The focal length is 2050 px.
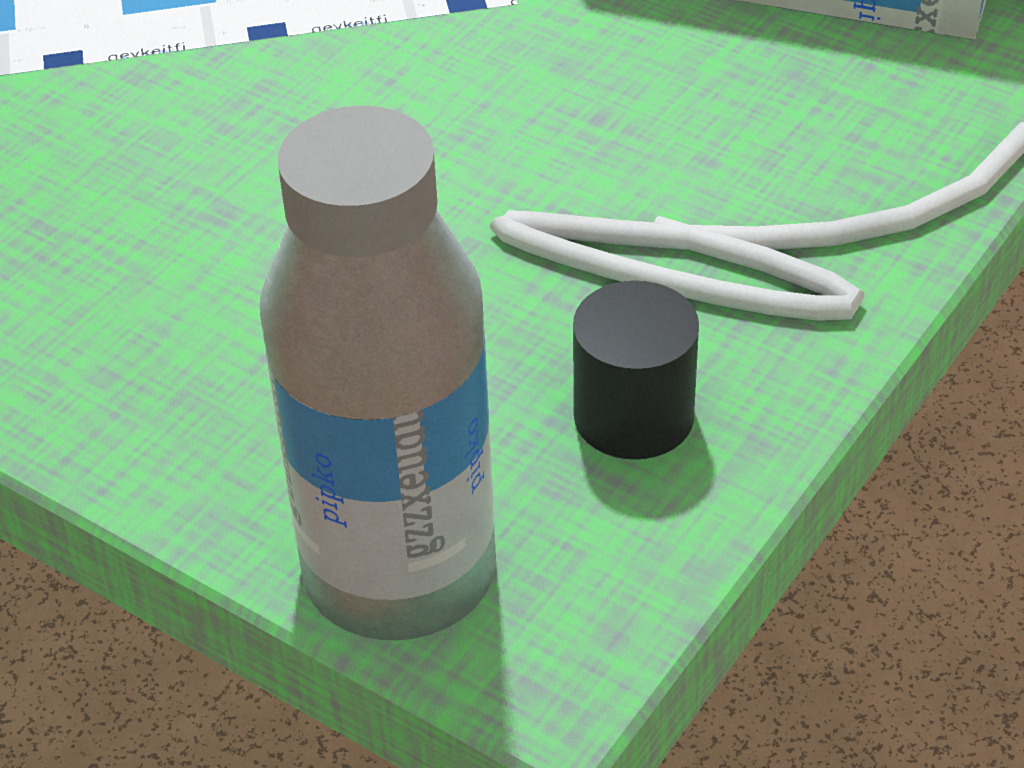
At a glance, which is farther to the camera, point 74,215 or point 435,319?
point 74,215

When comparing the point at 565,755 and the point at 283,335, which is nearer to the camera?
the point at 283,335

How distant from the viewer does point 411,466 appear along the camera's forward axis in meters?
0.424

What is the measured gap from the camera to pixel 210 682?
49.87 inches

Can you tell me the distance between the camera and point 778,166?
0.577m

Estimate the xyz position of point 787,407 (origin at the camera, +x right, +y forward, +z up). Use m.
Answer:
(0.069, 0.512, -0.006)

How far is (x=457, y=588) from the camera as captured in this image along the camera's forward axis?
460mm

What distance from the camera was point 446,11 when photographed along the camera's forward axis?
63.2 cm

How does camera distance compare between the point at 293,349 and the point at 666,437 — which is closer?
the point at 293,349

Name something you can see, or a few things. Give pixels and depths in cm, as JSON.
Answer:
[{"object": "bottle", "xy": [379, 379], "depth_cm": 40.4}]

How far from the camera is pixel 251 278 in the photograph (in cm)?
55.1

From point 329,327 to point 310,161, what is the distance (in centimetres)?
3.3

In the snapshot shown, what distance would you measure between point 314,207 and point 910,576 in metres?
0.982

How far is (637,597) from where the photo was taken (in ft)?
1.548

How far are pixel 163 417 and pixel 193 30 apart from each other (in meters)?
0.163

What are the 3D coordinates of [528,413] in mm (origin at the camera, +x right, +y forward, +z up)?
(4, 513, -7)

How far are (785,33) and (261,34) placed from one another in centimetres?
16.0

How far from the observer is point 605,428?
0.496m
